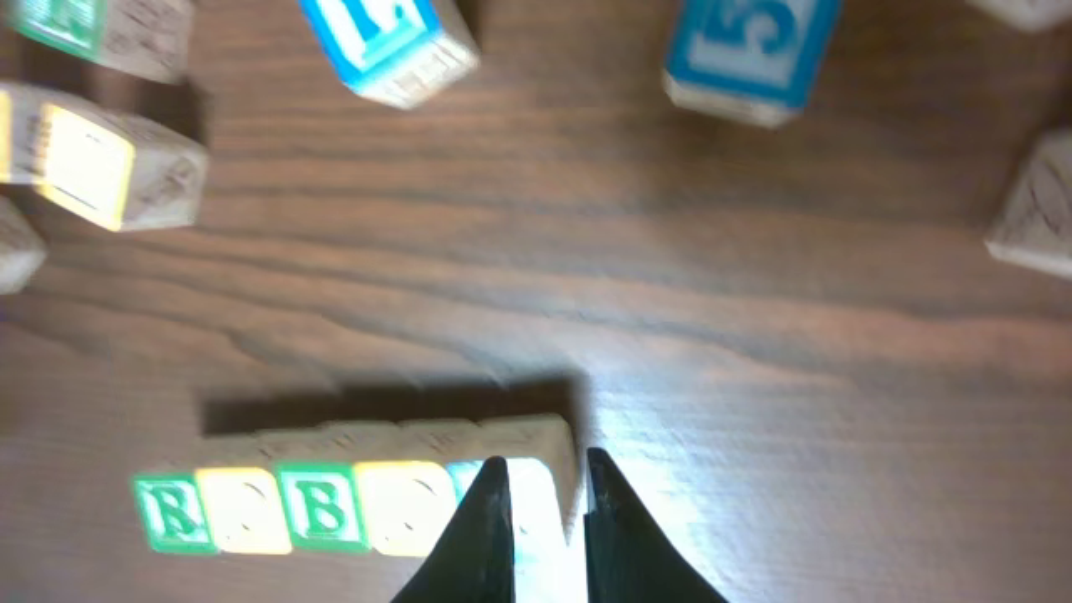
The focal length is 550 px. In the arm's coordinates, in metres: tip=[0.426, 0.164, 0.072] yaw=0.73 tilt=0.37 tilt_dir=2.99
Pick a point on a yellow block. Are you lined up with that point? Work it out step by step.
Yellow block: at (240, 491)
Spot straight below the gripper: (593, 373)
Offset right in the image: about -0.112 m
Offset up in the image: about -0.041 m
Image right, in the arm's axes = (cos(yaw), sin(yaw)) = (cos(0.73), sin(0.73)) = (0.745, 0.667)
Image up, in the arm's axes = (-sin(yaw), cos(yaw)) = (-0.667, 0.745)
Move = offset right * image right + offset up * image up = -0.112 * (0.745, 0.667) + (-0.041) * (-0.667, 0.745) = (-0.056, -0.105) m
Target = tip + move = (0.426, 0.164) + (-0.056, -0.105) = (0.370, 0.059) m
Distance to move = sqrt((-0.056)^2 + (-0.105)^2) = 0.119 m
Lined up (within 0.02 m)? 0.119 >= 0.02, so no
